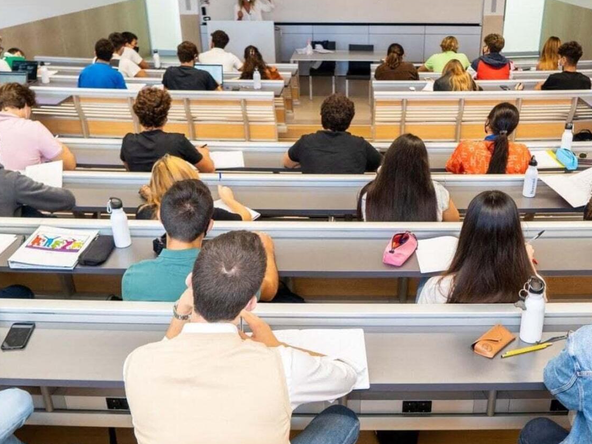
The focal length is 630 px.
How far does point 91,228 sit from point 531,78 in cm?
633

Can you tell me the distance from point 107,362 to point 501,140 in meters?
2.89

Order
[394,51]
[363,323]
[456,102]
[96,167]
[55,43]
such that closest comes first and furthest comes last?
[363,323] < [96,167] < [456,102] < [394,51] < [55,43]

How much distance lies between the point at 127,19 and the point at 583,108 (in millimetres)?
10377

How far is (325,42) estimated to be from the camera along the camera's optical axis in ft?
39.4

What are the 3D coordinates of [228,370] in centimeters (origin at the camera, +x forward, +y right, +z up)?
(152, -16, -36)

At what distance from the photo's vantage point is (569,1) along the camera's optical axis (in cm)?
1285

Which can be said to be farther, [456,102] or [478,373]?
[456,102]

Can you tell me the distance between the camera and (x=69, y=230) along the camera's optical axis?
10.7 ft

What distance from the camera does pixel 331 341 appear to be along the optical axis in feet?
7.16

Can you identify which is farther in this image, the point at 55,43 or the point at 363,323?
the point at 55,43

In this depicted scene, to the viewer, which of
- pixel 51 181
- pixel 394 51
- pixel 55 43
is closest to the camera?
pixel 51 181

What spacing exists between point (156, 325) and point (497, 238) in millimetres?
1312

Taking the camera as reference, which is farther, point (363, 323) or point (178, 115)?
point (178, 115)

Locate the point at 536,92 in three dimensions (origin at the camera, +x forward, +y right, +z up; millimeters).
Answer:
(5961, 2319, 1248)

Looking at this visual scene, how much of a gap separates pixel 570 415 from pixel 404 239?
1.10 m

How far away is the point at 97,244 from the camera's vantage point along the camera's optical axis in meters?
3.14

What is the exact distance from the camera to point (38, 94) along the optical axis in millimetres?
6410

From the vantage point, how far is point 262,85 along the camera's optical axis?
24.4 feet

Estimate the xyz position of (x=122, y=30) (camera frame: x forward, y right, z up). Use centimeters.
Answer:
(1371, -355, 394)

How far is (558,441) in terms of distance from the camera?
194 centimetres

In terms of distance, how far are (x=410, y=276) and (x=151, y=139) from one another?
2.23m

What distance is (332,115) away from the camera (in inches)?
167
